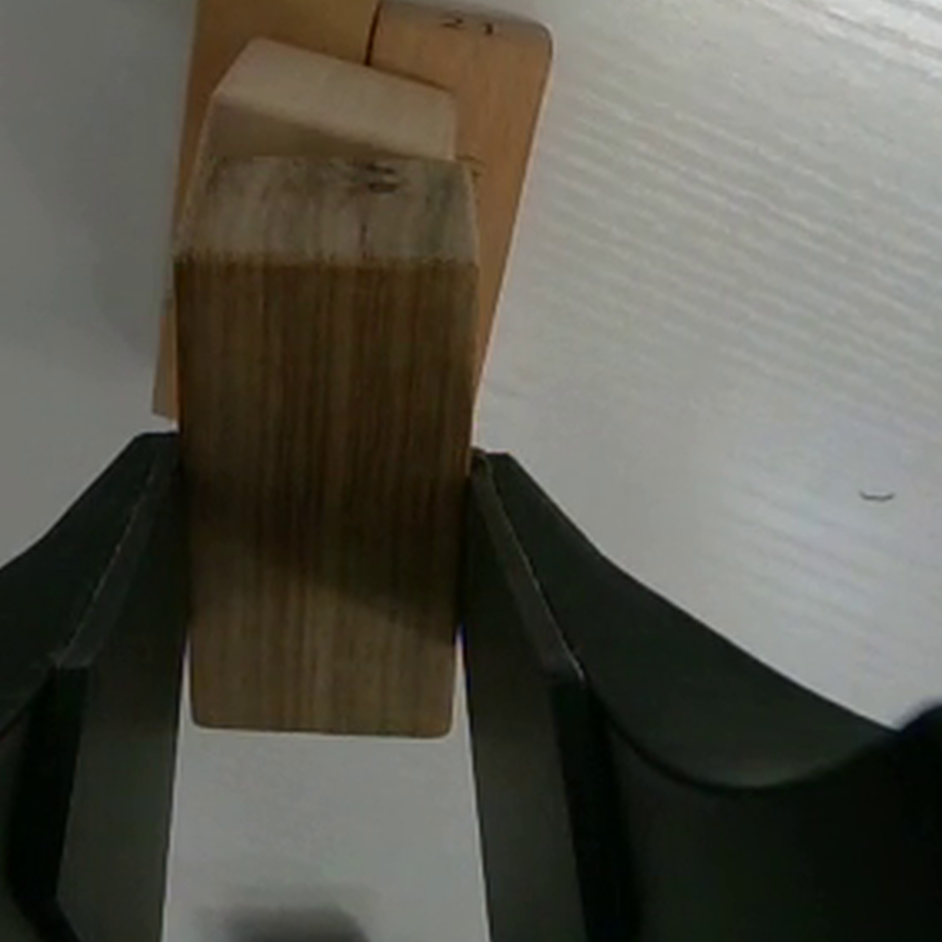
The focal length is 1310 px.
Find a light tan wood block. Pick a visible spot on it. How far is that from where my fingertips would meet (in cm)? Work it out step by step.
Where the fingertips would meet: at (319, 469), depth ≈ 14.9 cm
Light tan wood block: at (324, 271), depth ≈ 12.5 cm
Ahead = object depth - fingertip depth = 12.5 - 14.9 = -2.4 cm
Right of the fingertips ≈ 0.1 cm
Down from the fingertips ≈ -2.2 cm
Straight-line distance = sqrt(ahead^2 + right^2 + down^2) = sqrt((-2.4)^2 + 0.1^2 + (-2.2)^2) = 3.3 cm
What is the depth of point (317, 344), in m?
0.127
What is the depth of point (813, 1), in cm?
18.4
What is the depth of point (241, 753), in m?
0.250
